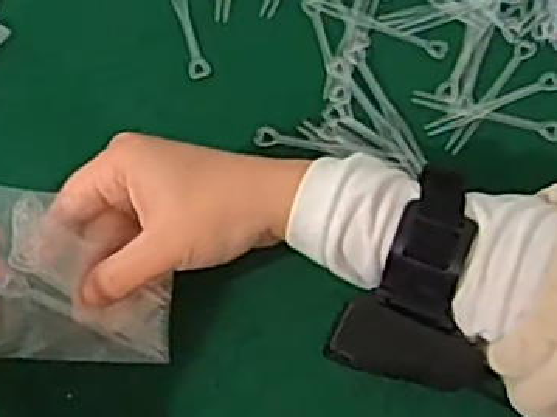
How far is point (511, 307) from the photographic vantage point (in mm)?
396

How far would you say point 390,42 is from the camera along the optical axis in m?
0.527

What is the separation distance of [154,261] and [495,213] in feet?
0.527

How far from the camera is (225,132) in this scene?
514 mm

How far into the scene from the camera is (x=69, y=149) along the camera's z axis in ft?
1.689

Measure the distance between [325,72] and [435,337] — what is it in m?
0.182

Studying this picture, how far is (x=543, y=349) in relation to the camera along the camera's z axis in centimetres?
38.8

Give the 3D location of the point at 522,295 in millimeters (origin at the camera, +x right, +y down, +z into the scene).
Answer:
(111, 39, 392)

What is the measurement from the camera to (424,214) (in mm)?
408

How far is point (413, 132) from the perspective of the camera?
0.500 metres

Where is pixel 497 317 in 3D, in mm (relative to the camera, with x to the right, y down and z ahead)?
(102, 50, 402)

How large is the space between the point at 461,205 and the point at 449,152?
8.7cm

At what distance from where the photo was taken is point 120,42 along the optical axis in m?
0.543

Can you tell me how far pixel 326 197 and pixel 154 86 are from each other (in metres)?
0.163

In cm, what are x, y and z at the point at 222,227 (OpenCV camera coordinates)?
(-2.4, 0.9, 41.7)

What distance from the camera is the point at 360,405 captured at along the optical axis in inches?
17.27
